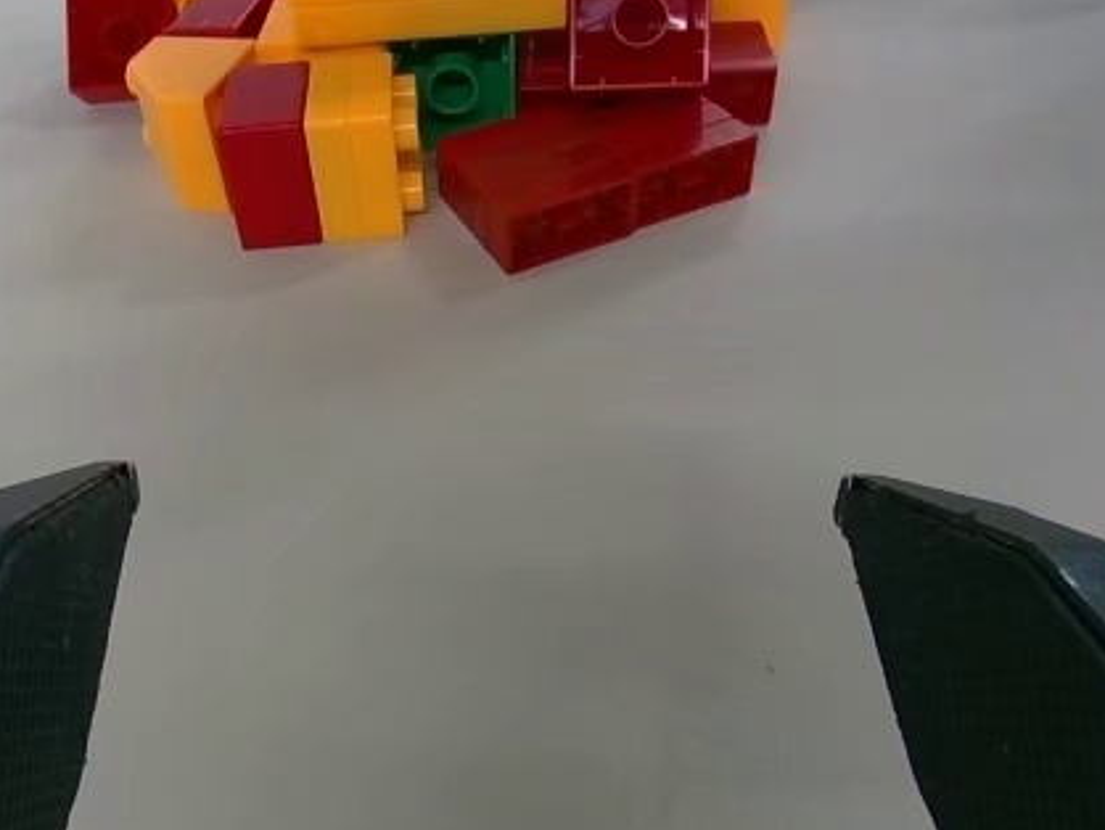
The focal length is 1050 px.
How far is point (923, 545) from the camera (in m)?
0.088
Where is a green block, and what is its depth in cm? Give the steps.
Pixel: (463, 77)
Opposite edges: (421, 95), (514, 76)
Span in the image = √((514 - 421)² + (95 - 76)²) = 95 px
True span ≈ 2.1 cm
Distance from the camera = focal length · true span / span in the image = 1050 · 2.1 / 95 = 23.2 cm
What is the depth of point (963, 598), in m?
0.081
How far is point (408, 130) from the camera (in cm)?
21.9
